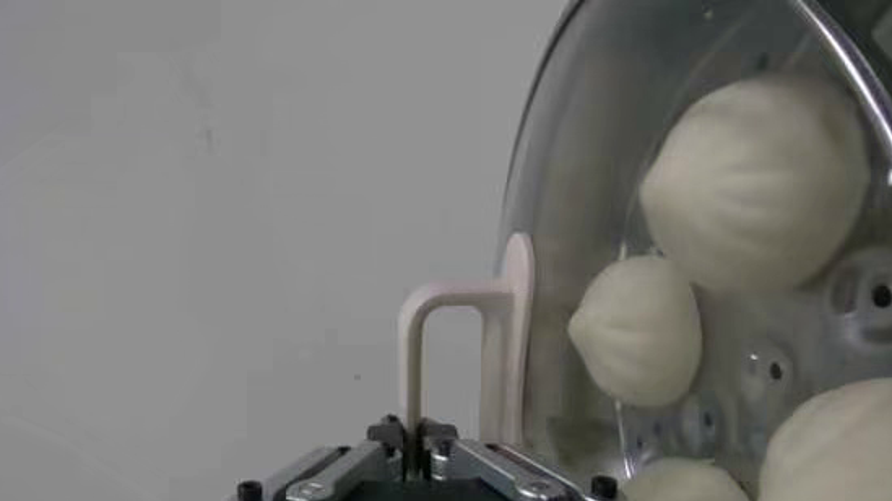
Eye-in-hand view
Can I get the width of the baozi at <634, 327>? Measure in metres. approx. 0.057 m
What's the z-distance of the baozi at <634, 327> from the camera? Measure in metres. approx. 0.252 m
